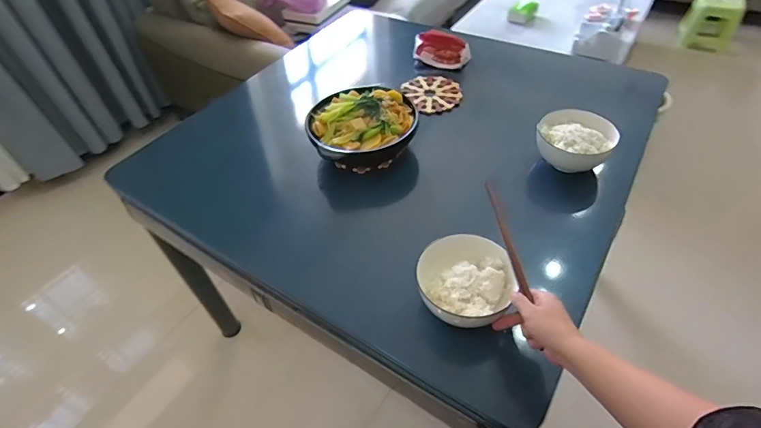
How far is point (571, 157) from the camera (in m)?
0.779
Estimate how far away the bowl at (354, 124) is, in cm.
89.8
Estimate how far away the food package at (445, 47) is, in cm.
112.1
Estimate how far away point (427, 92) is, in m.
1.039
